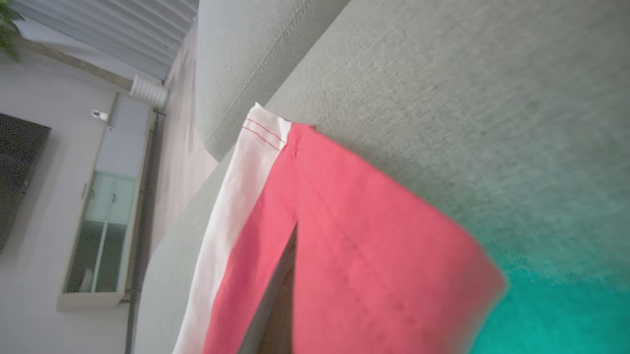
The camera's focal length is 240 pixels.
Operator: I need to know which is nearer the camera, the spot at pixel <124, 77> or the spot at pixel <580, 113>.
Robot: The spot at pixel <580, 113> is nearer the lens.
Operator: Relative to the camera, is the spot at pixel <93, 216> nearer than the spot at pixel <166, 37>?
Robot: Yes
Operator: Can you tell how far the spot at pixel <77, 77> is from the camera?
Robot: It's 2.47m away.
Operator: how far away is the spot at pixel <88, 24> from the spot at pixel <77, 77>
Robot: 0.74m
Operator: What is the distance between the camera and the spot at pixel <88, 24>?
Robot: Roughly 2.63m.
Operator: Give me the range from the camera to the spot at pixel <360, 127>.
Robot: 0.12m, roughly.
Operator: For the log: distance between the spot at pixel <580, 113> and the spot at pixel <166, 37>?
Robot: That's roughly 4.03m.
